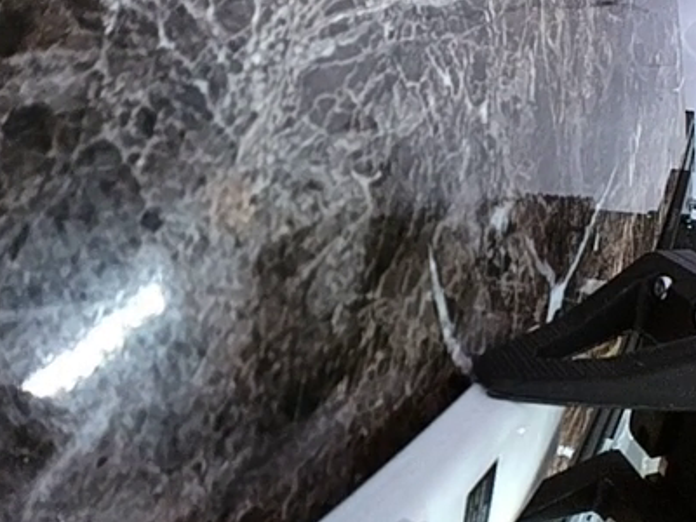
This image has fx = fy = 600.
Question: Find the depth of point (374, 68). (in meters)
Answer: 0.109

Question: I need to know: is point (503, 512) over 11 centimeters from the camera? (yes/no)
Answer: Yes.

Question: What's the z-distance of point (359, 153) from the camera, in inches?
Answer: 4.3

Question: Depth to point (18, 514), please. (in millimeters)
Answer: 63

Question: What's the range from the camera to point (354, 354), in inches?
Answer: 4.5

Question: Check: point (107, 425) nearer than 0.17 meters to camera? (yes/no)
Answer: Yes.

